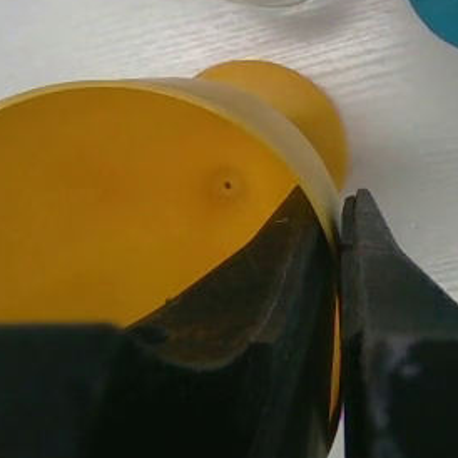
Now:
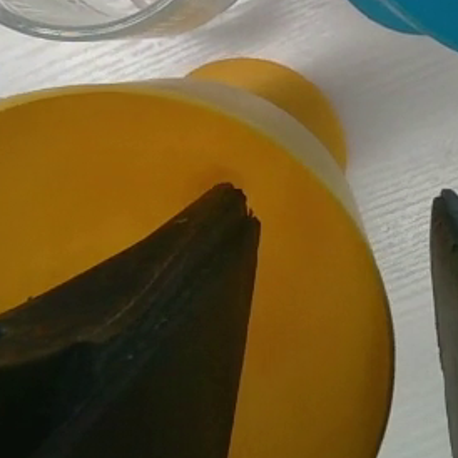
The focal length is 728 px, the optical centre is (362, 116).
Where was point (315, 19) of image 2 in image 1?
[381, 22]
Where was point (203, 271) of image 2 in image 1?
on the gripper
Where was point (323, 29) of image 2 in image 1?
[386, 33]
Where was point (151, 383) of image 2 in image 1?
on the gripper
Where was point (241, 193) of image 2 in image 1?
moved
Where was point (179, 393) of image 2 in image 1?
on the gripper
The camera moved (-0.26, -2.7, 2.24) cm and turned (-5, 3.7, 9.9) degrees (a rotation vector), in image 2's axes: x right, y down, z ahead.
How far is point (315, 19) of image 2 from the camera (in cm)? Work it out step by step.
Same point in image 1: (381, 22)
Lens distortion: small
With the camera's turn undone = (381, 22) rotated by (5, -3.7, -9.9) degrees = (312, -41)
Parallax in y = -41 - 19 = -60 px
Pixels from centre = -41 - 116 = -157 px
Depth = (focal length * move down - pixels from centre * move ahead) / parallax = (728 * (-2.7) - (-157) * 2.24) / (-60) = (-1965.6 - (-351.68)) / (-60) = -1613.92 / (-60) = 26.9 cm
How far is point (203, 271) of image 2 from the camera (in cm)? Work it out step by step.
Same point in image 1: it moves with the camera, so can't triangulate
Estimated depth ≈ 10.3 cm
